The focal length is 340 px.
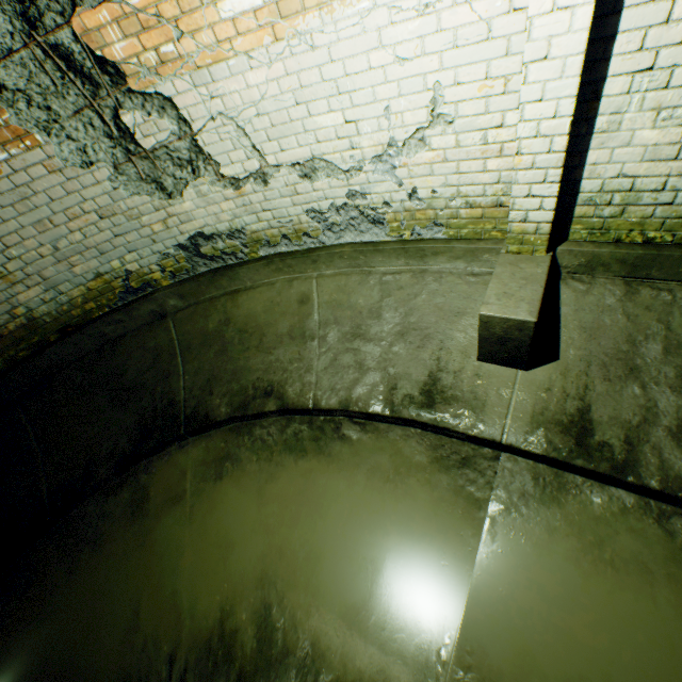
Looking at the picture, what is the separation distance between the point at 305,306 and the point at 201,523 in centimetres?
207

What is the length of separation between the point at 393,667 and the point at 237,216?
3514mm

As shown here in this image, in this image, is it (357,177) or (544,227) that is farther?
(357,177)

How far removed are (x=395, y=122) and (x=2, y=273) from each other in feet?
11.9

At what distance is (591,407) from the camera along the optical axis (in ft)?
7.39

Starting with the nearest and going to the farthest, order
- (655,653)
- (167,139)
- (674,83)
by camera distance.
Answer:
(655,653) → (674,83) → (167,139)

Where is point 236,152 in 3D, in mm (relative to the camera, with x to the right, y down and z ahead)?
(-880, -1577, 2859)

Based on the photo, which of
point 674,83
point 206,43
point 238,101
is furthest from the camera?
point 238,101

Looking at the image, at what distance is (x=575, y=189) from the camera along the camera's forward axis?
2291 millimetres

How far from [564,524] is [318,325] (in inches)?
94.1

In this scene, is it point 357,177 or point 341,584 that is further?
point 357,177

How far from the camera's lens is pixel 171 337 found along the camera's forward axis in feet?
12.1

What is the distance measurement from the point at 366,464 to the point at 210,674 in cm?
150

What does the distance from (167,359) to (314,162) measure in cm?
245

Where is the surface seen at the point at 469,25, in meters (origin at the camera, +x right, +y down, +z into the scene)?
(0.72, -1.76, 1.90)

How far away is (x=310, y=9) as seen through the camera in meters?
2.08

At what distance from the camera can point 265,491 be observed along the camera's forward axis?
8.59 ft

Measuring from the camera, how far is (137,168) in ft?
9.63

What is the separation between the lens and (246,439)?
2.99 meters

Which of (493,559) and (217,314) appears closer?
(493,559)

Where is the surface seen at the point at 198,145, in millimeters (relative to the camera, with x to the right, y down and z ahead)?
(-1177, -1618, 2822)

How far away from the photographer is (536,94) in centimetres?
185

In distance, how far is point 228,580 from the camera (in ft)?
7.47
